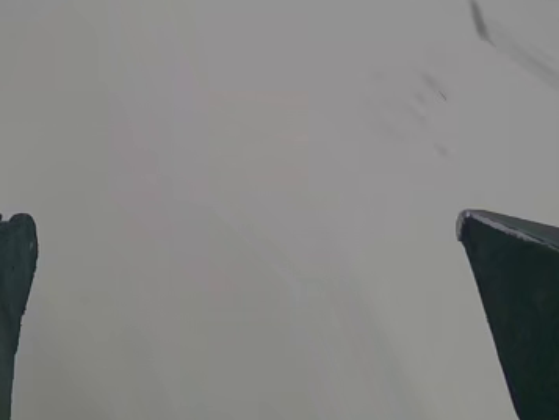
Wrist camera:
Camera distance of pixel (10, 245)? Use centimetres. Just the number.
8.7

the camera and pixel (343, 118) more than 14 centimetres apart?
yep

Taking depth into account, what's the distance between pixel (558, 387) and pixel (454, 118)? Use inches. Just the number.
11.1

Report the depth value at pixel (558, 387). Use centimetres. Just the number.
8.0

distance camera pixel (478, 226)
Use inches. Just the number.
3.9

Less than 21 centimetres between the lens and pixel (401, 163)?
nope

